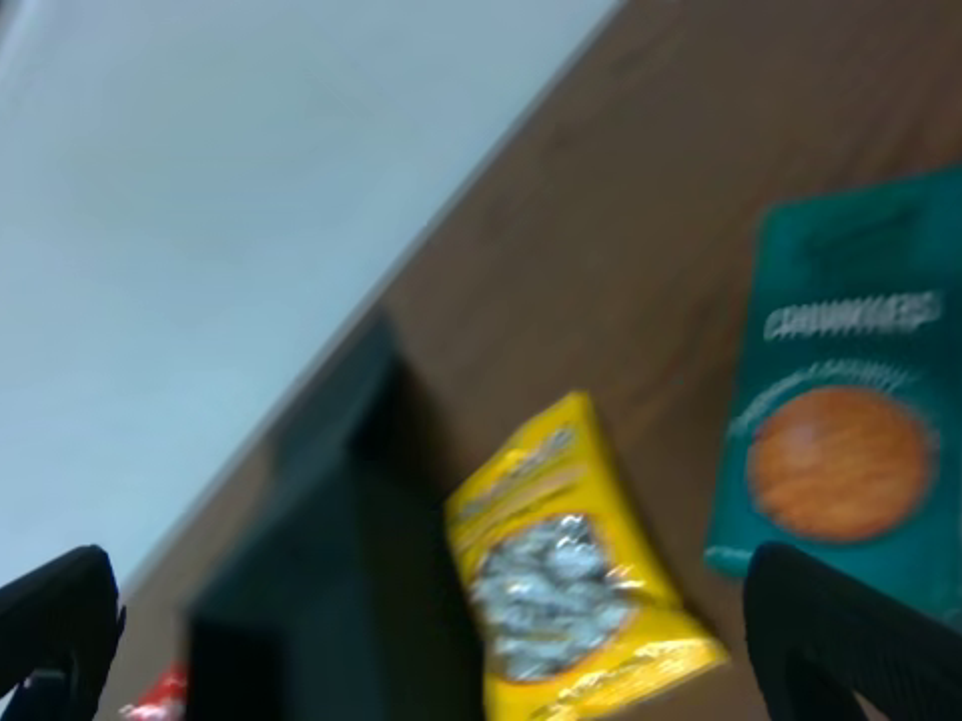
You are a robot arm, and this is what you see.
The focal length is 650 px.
The yellow snack bag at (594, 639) is positioned to the gripper's right.
Measured along the approach axis, the fingertips are short of the yellow snack bag by 13.1 cm.
